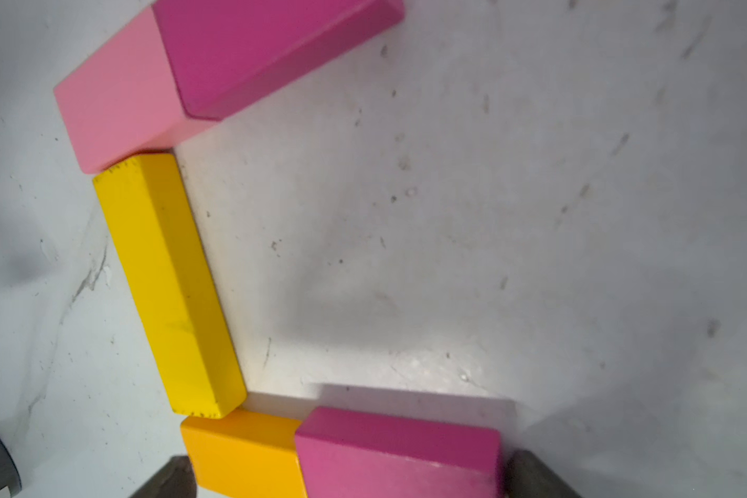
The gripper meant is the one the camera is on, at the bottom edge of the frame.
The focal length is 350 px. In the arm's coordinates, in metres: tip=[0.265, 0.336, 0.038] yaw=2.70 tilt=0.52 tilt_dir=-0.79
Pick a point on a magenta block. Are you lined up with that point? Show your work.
Magenta block: at (401, 482)
Spot straight below the gripper: (363, 453)
Offset right in the image ~ 0.011 m
Offset up in the image ~ -0.005 m
Image right, in the arm's axes = (cos(yaw), sin(yaw)) = (cos(2.70), sin(2.70)) = (-0.904, 0.427)
Image up, in the arm's axes = (-sin(yaw), cos(yaw)) = (-0.427, -0.904)
Move = offset right * image right + offset up * image up = 0.011 * (-0.904, 0.427) + (-0.005) * (-0.427, -0.904) = (-0.008, 0.009) m
Goal = tip + move = (0.265, 0.336) + (-0.008, 0.009) = (0.257, 0.345) m
Length of the move = sqrt((-0.008)**2 + 0.009**2) = 0.012 m
Lined up (within 0.02 m)? 0.012 < 0.02, so yes
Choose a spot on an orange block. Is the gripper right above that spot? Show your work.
Orange block: at (248, 468)
Spot straight below the gripper: (363, 453)
Offset right in the image ~ -0.045 m
Offset up in the image ~ -0.025 m
Image right, in the arm's axes = (cos(yaw), sin(yaw)) = (cos(2.70), sin(2.70)) = (-0.904, 0.427)
Image up, in the arm's axes = (-sin(yaw), cos(yaw)) = (-0.427, -0.904)
Move = offset right * image right + offset up * image up = -0.045 * (-0.904, 0.427) + (-0.025) * (-0.427, -0.904) = (0.051, 0.003) m
Goal = tip + move = (0.265, 0.336) + (0.051, 0.003) = (0.316, 0.339) m
Length of the move = sqrt(0.051**2 + 0.003**2) = 0.051 m
Lined up (within 0.02 m)? 0.051 >= 0.02, so no
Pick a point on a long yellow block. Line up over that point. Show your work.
Long yellow block: at (170, 285)
Spot straight below the gripper: (363, 453)
Offset right in the image ~ -0.073 m
Offset up in the image ~ 0.036 m
Image right, in the arm's axes = (cos(yaw), sin(yaw)) = (cos(2.70), sin(2.70)) = (-0.904, 0.427)
Image up, in the arm's axes = (-sin(yaw), cos(yaw)) = (-0.427, -0.904)
Move = offset right * image right + offset up * image up = -0.073 * (-0.904, 0.427) + 0.036 * (-0.427, -0.904) = (0.051, -0.064) m
Goal = tip + move = (0.265, 0.336) + (0.051, -0.064) = (0.316, 0.272) m
Length of the move = sqrt(0.051**2 + (-0.064)**2) = 0.082 m
Lined up before the move (within 0.02 m)? 0.082 >= 0.02, so no
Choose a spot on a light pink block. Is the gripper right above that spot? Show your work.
Light pink block: at (117, 94)
Spot straight below the gripper: (363, 453)
Offset right in the image ~ -0.083 m
Offset up in the image ~ 0.094 m
Image right, in the arm's axes = (cos(yaw), sin(yaw)) = (cos(2.70), sin(2.70)) = (-0.904, 0.427)
Image up, in the arm's axes = (-sin(yaw), cos(yaw)) = (-0.427, -0.904)
Move = offset right * image right + offset up * image up = -0.083 * (-0.904, 0.427) + 0.094 * (-0.427, -0.904) = (0.035, -0.120) m
Goal = tip + move = (0.265, 0.336) + (0.035, -0.120) = (0.300, 0.216) m
Length of the move = sqrt(0.035**2 + (-0.120)**2) = 0.125 m
Lined up (within 0.02 m)? 0.125 >= 0.02, so no
